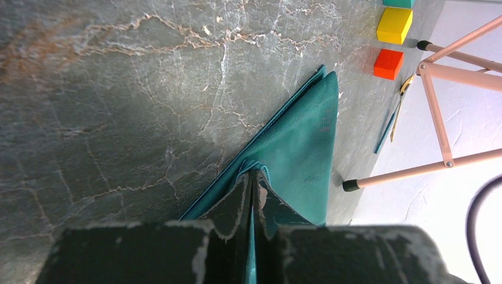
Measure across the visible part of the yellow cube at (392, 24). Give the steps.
Physical size ≈ 2.9 cm
Opposite edges: (379, 22), (409, 28)
Apparent size = sqrt((409 - 379)^2 + (28 - 22)^2) = 31 px
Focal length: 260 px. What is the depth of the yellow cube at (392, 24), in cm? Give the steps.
Distance from the camera = focal length * physical size / apparent size = 260 * 2.9 / 31 = 24.3 cm
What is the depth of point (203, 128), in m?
0.112
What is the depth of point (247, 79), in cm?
12.4
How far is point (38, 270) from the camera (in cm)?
7.7
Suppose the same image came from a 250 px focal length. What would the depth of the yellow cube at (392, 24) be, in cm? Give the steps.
Distance from the camera = focal length * physical size / apparent size = 250 * 2.9 / 31 = 23.4 cm
